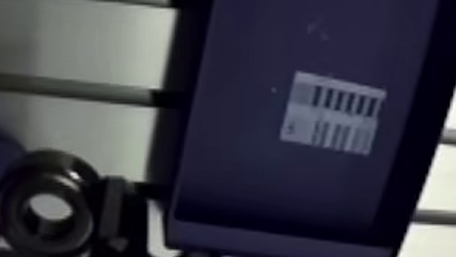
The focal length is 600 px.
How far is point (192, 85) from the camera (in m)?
0.266
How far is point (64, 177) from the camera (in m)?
0.170
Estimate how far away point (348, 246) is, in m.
0.292
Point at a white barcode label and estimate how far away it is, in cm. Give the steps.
Position in the image: (330, 121)
Edge pixels: (325, 148), (340, 81)
Apparent size = √((340 − 325)² + (148 − 81)²) = 69 px
True size ≈ 3.5 cm
Distance = focal length × true size / apparent size = 600 × 3.5 / 69 = 30.4 cm
